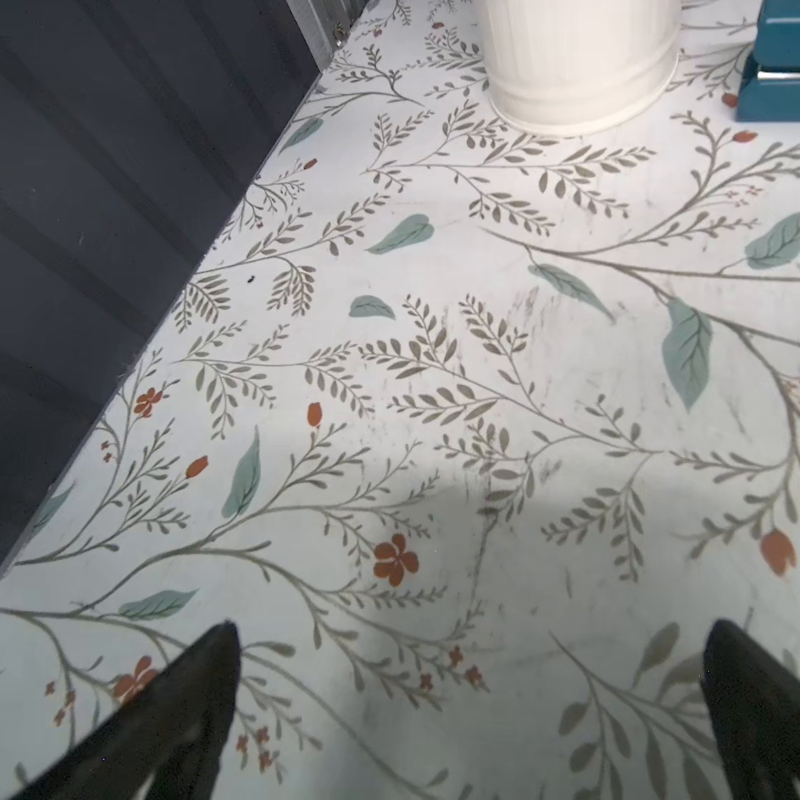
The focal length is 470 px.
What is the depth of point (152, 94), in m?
0.276
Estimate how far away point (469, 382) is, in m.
0.172
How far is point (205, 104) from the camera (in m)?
0.307
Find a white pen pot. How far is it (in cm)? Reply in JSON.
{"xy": [577, 26], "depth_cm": 18.1}
